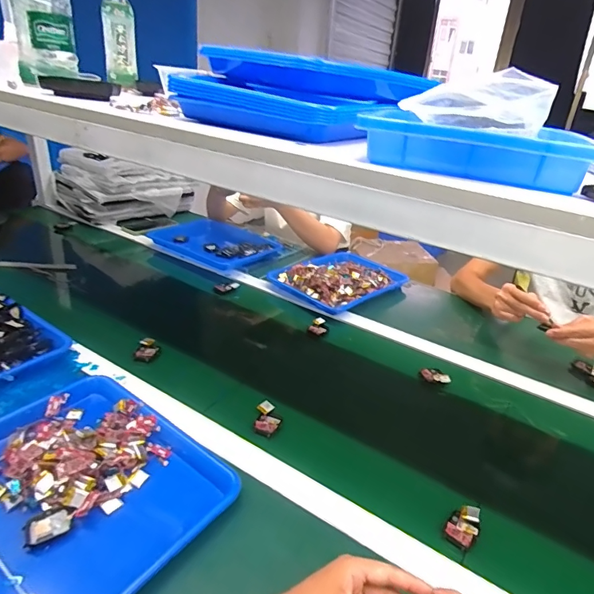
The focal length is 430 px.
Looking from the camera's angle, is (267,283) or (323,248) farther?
(323,248)

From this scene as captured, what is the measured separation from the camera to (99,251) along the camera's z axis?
4.456ft

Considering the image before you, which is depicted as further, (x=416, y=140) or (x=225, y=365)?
(x=225, y=365)

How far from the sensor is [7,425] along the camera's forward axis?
61.7 centimetres

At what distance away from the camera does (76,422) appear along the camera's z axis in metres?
0.646

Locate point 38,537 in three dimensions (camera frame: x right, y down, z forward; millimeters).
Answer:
(-274, 256, 498)

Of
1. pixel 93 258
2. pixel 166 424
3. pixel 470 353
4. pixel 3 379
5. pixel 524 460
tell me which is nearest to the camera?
pixel 166 424

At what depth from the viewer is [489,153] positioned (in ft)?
1.175

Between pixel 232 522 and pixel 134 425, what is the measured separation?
0.675ft

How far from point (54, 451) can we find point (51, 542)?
10.2cm

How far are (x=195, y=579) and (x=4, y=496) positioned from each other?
244 millimetres

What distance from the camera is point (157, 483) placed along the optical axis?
56.4cm

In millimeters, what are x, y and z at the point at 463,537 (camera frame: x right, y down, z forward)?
(201, 286, 507)

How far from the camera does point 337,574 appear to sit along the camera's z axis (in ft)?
1.310

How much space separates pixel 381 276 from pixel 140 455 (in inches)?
28.26

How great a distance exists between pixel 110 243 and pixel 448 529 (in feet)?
3.886

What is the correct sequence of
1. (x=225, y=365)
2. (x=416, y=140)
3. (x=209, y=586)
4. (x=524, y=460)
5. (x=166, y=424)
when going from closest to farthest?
(x=416, y=140) < (x=209, y=586) < (x=166, y=424) < (x=524, y=460) < (x=225, y=365)

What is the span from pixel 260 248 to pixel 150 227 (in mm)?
397

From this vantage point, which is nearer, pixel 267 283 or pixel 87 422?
pixel 87 422

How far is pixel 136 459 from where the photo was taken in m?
0.582

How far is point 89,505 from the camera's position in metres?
0.525

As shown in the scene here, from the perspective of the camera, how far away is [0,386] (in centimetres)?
69.1

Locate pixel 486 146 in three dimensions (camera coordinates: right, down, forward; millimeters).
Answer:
(166, -132, 356)
